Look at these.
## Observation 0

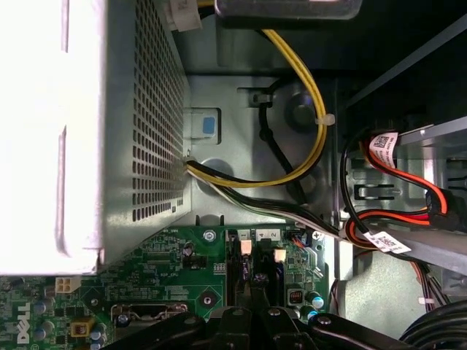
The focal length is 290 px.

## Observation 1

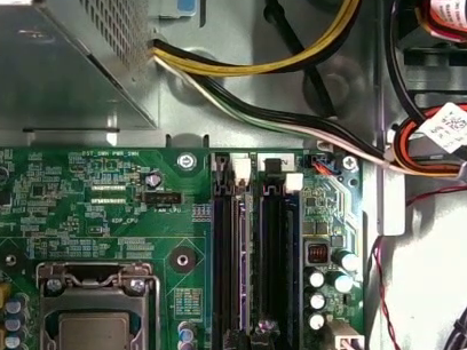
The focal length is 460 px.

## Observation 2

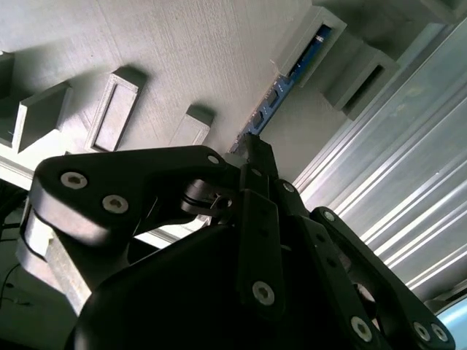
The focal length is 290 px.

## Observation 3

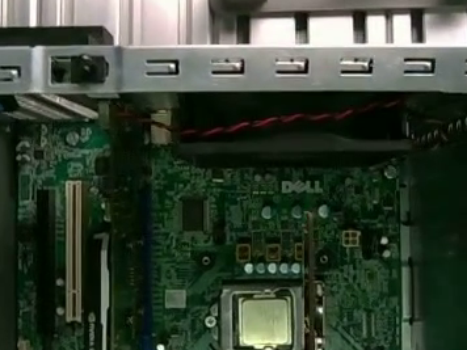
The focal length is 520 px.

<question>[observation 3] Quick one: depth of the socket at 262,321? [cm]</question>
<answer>Approx. 32.3 centimeters.</answer>
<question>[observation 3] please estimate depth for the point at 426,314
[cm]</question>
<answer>Approx. 30.0 centimeters.</answer>
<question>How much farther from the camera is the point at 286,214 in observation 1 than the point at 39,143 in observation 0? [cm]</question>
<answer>13.1 centimeters.</answer>
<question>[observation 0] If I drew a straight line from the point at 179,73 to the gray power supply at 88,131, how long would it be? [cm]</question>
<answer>Approx. 10.9 centimeters.</answer>
